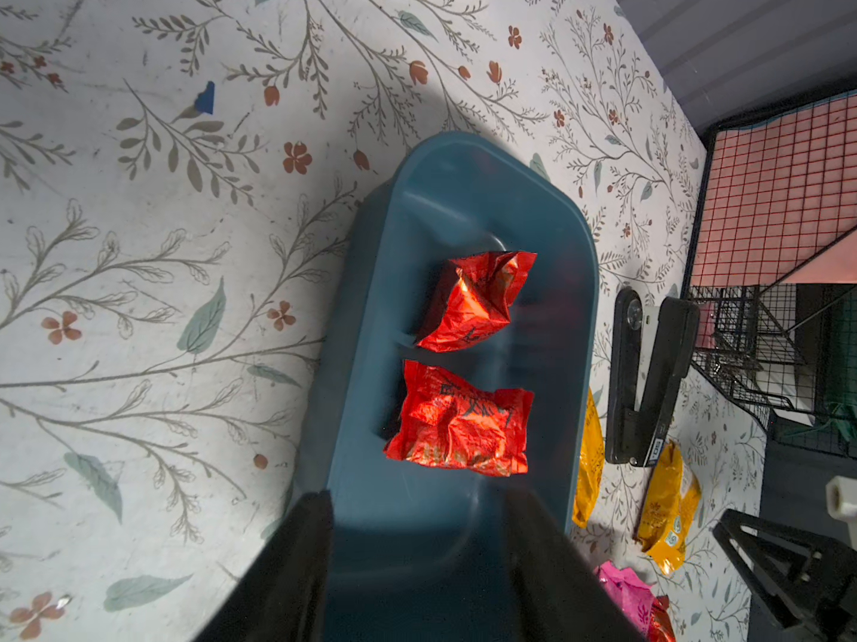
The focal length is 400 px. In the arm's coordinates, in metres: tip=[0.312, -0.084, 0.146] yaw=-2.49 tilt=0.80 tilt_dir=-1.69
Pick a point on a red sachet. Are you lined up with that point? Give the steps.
Red sachet: at (462, 424)
Going straight down, the gripper lands at: (260, 408)
Offset right in the image ≈ 0.104 m
Offset up in the image ≈ -0.015 m
Image right, in the arm's axes = (cos(yaw), sin(yaw)) = (cos(-2.49), sin(-2.49)) = (-0.795, -0.606)
Image up, in the arm's axes = (-sin(yaw), cos(yaw)) = (0.606, -0.795)
Move = offset right * image right + offset up * image up = 0.104 * (-0.795, -0.606) + (-0.015) * (0.606, -0.795) = (-0.092, -0.051) m
New position = tip + move = (0.312, -0.084) + (-0.092, -0.051) = (0.220, -0.135) m
Length of the move = sqrt((-0.092)^2 + (-0.051)^2) = 0.105 m
Lined up (within 0.02 m)? 0.105 >= 0.02, so no
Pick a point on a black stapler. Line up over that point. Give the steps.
Black stapler: at (633, 444)
Going straight down, the gripper lands at: (260, 408)
Offset right in the image ≈ 0.330 m
Offset up in the image ≈ -0.070 m
Image right, in the arm's axes = (cos(yaw), sin(yaw)) = (cos(-2.49), sin(-2.49)) = (-0.795, -0.606)
Image up, in the arm's axes = (-sin(yaw), cos(yaw)) = (0.606, -0.795)
Move = offset right * image right + offset up * image up = 0.330 * (-0.795, -0.606) + (-0.070) * (0.606, -0.795) = (-0.305, -0.144) m
New position = tip + move = (0.312, -0.084) + (-0.305, -0.144) = (0.007, -0.228) m
Length of the move = sqrt((-0.305)^2 + (-0.144)^2) = 0.337 m
Lined up before the move (within 0.02 m)? 0.337 >= 0.02, so no
